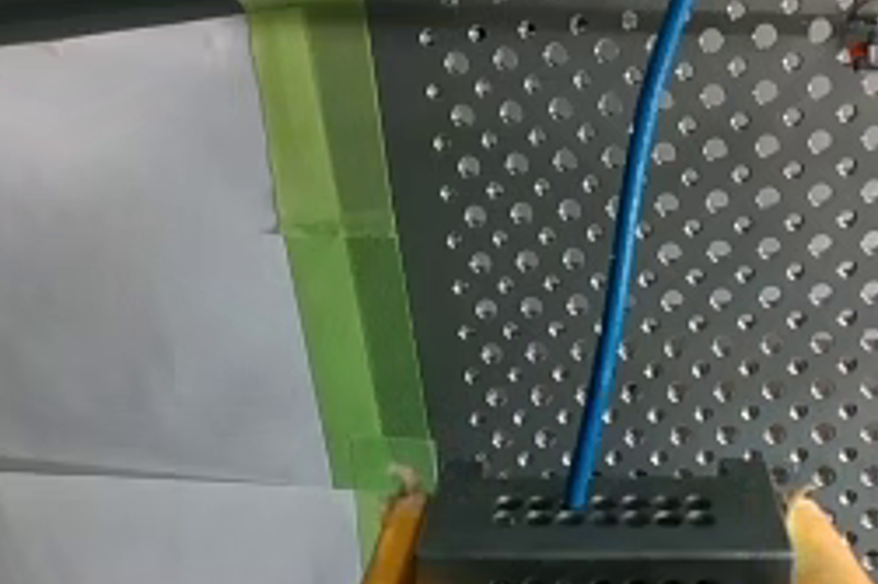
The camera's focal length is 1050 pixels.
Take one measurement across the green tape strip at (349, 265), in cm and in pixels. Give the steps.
Actual span ≈ 4.7 cm
Edge pixels: (296, 274), (399, 258)
Span in pixels = sqrt((399 - 296)^2 + (274 - 258)^2) = 104 px
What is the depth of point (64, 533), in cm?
53.1
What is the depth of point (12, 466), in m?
0.524
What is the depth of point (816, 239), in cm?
42.2
